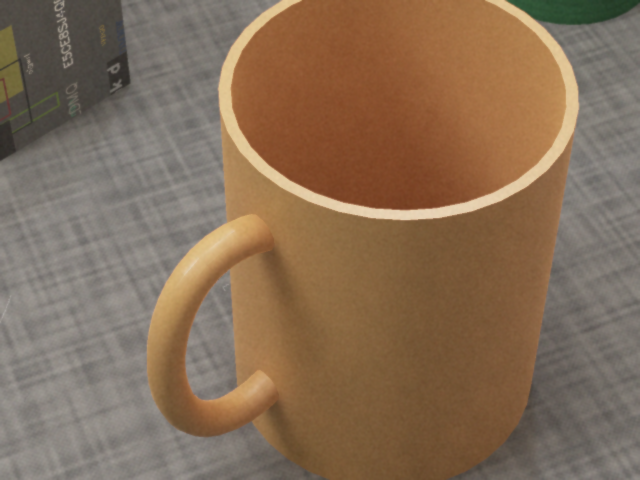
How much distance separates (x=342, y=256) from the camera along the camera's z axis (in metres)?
0.376

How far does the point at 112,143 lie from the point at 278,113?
0.391 ft

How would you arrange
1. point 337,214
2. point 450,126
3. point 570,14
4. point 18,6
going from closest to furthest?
point 337,214 → point 450,126 → point 18,6 → point 570,14

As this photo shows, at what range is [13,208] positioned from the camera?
1.708 ft

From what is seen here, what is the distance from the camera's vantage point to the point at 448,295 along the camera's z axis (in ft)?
1.267

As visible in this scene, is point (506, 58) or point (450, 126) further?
point (450, 126)

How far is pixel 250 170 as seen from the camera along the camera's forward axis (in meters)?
0.378

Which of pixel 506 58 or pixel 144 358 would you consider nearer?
pixel 506 58

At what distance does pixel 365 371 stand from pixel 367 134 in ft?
0.282

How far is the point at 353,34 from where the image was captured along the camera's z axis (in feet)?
1.421

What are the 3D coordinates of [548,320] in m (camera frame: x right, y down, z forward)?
(0.071, 0.025, 0.489)

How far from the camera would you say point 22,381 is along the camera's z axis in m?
0.473

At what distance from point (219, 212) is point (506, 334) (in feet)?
0.457

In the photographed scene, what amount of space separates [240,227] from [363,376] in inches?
2.23

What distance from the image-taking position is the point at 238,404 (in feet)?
1.408

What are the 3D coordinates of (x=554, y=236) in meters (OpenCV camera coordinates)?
(0.061, -0.001, 0.410)

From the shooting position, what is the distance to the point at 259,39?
410 mm

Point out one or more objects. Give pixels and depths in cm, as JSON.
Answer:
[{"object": "mug", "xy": [366, 289], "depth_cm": 38.3}]
